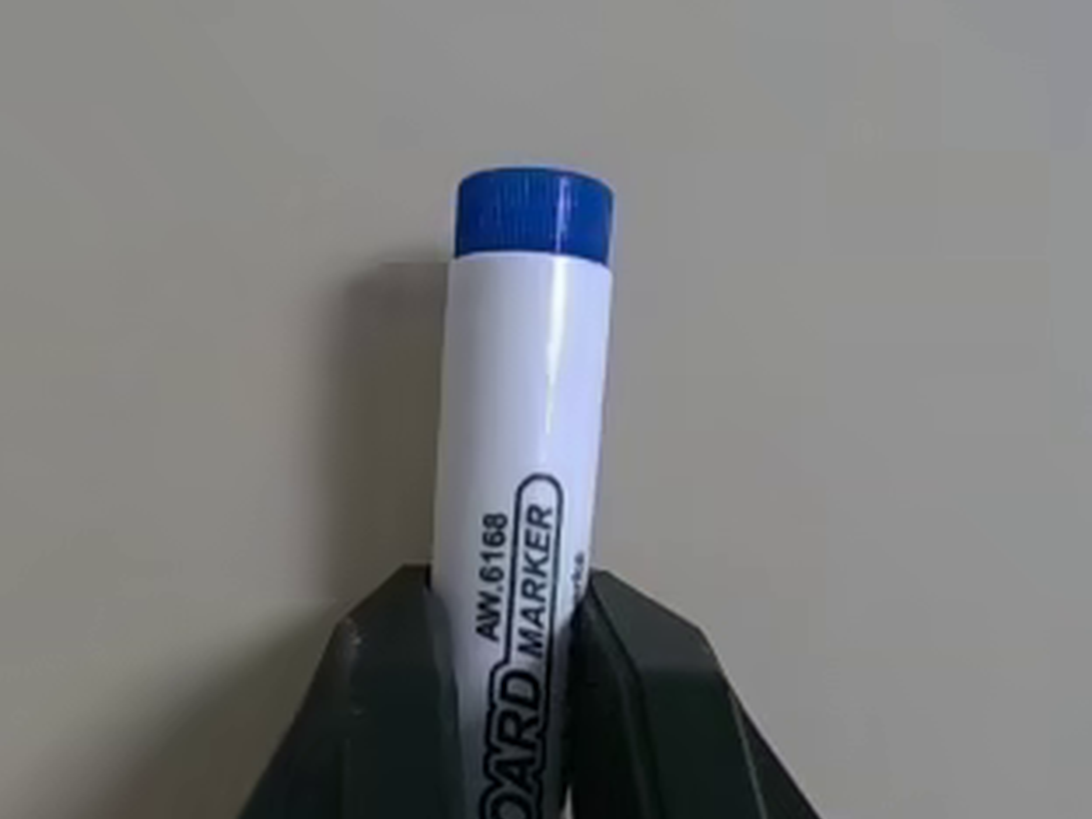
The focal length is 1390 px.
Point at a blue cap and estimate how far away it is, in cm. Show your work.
Location: (554, 211)
Edge pixels: (456, 207), (610, 219)
Size in the image = √((610 - 456)² + (219 - 207)²) = 154 px
True size ≈ 1.3 cm
Distance = focal length × true size / size in the image = 1390 × 1.3 / 154 = 11.7 cm
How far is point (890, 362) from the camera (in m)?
0.141
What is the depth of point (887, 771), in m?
0.140
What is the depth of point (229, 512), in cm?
14.0
